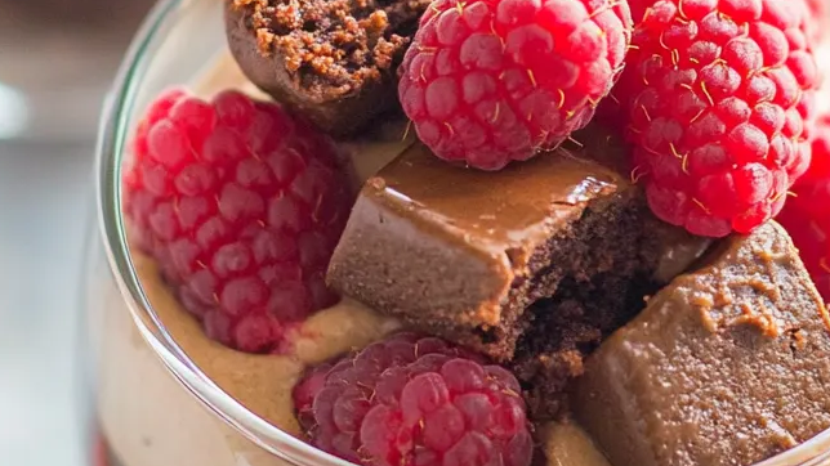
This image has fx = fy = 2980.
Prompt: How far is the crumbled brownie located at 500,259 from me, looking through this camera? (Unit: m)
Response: approx. 0.256 metres

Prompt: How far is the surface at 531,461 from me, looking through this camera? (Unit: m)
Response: approx. 0.263 metres

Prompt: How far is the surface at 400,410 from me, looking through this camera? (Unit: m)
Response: approx. 0.258 metres

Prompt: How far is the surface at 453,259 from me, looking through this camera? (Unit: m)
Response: approx. 0.258 metres

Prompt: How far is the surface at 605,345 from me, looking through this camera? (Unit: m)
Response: approx. 0.263 metres

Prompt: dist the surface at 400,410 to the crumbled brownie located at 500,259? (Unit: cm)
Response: approx. 1.6 centimetres

